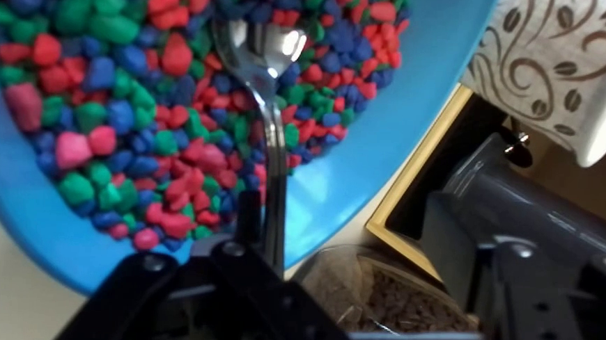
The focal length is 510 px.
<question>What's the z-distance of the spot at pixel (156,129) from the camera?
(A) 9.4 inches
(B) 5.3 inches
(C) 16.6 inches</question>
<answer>B</answer>
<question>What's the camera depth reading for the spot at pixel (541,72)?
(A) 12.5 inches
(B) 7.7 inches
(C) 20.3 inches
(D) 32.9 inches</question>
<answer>B</answer>
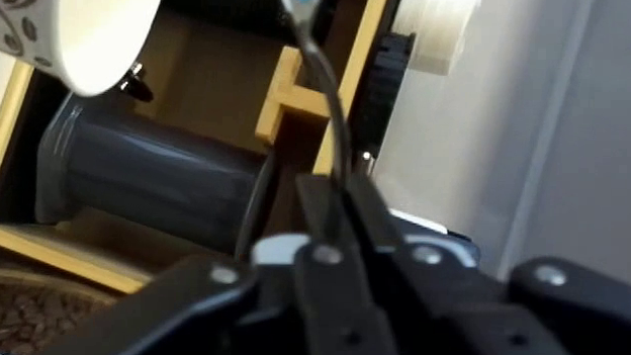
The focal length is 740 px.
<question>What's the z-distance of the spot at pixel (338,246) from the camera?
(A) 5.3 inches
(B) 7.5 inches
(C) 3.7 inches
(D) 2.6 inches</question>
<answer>A</answer>
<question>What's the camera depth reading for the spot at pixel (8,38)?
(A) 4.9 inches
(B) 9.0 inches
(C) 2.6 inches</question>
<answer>B</answer>
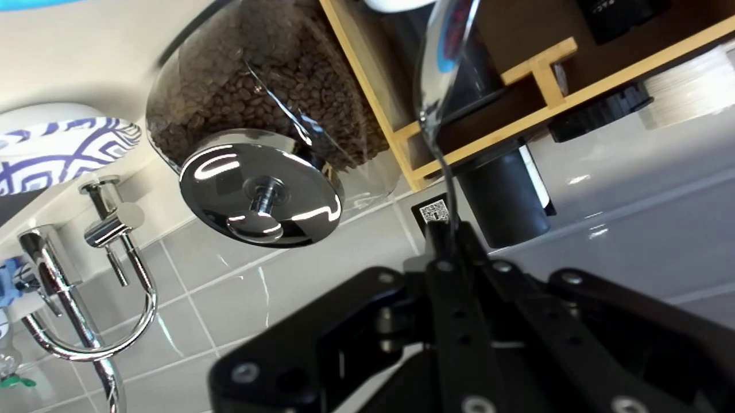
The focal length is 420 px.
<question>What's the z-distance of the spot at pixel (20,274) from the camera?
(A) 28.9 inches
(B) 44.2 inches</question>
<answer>A</answer>
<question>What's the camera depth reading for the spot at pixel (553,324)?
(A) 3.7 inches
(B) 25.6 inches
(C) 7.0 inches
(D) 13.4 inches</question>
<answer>A</answer>
